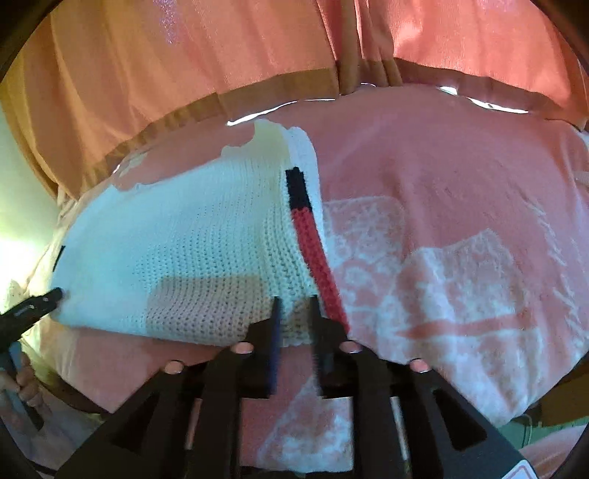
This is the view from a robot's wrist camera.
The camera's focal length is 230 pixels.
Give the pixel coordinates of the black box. There isn't a black box in this view.
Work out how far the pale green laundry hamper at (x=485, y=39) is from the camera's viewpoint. I don't see a pale green laundry hamper.
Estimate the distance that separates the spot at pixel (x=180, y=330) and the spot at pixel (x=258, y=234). Approximately 3.5 inches
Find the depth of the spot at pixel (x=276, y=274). Approximately 5.3 inches
